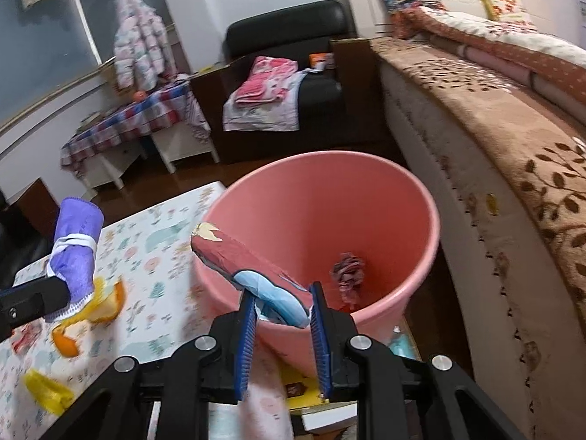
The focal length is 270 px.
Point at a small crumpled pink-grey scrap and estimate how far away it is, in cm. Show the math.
Location: (347, 273)
Edge pixels: (333, 280), (362, 283)
Size in the image = sqrt((362 - 333)**2 + (283 - 280)**2) = 29 px
True size ~ 4.1 cm
Depth = focal length * true size / size in the image = 270 * 4.1 / 29 = 38.2 cm
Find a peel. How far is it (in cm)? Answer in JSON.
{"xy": [104, 306], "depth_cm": 25.3}
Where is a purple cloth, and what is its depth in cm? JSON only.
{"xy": [74, 249], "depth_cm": 12.8}
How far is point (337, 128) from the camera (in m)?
1.260
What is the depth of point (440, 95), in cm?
48.8
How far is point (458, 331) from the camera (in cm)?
54.1
